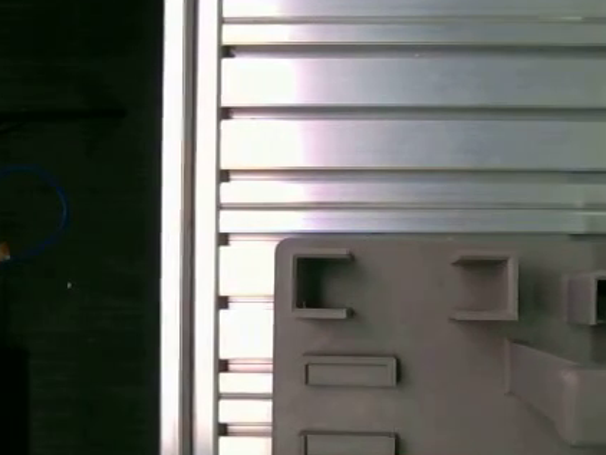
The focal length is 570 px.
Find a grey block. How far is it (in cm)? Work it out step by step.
Location: (593, 404)
Edges: (562, 439), (581, 365)
Size in the image = sqrt((581 - 562)**2 + (439 - 365)**2) = 76 px
True size ~ 2.9 cm
Depth = focal length * true size / size in the image = 570 * 2.9 / 76 = 21.8 cm
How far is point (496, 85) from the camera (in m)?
0.358
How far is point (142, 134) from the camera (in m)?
1.214
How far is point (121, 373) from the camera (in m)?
1.202
